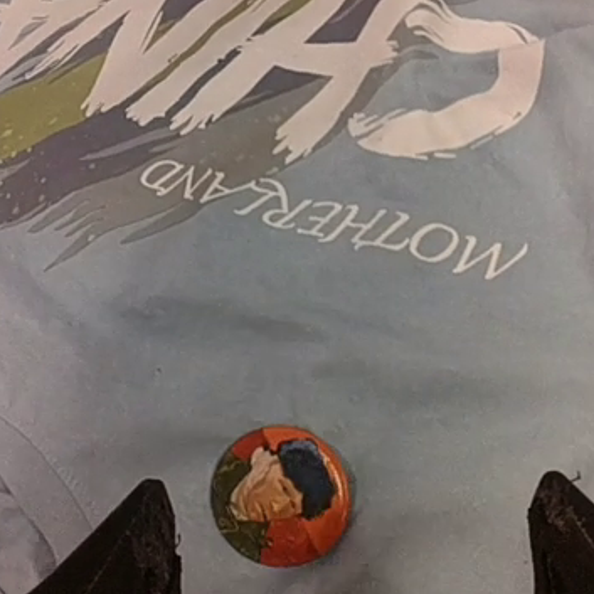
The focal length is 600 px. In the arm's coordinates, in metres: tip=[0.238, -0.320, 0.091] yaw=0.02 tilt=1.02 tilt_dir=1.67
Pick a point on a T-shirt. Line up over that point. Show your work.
T-shirt: at (317, 143)
Going straight down, the gripper lands at: (385, 522)
Offset right in the picture ≈ -0.019 m
Offset up in the picture ≈ 0.138 m
Picture right, in the arm's axes = (cos(yaw), sin(yaw)) = (cos(0.02), sin(0.02)) = (1.000, 0.020)
Picture up, in the arm's axes = (-sin(yaw), cos(yaw)) = (-0.020, 1.000)
Move = offset right × picture right + offset up × picture up = -0.019 × (1.000, 0.020) + 0.138 × (-0.020, 1.000) = (-0.022, 0.138) m
Target = tip + move = (0.238, -0.320) + (-0.022, 0.138) = (0.216, -0.182) m
Length of the move = √((-0.022)² + 0.138²) = 0.140 m
Lined up before moving (within 0.02 m)? 0.140 ≥ 0.02, so no
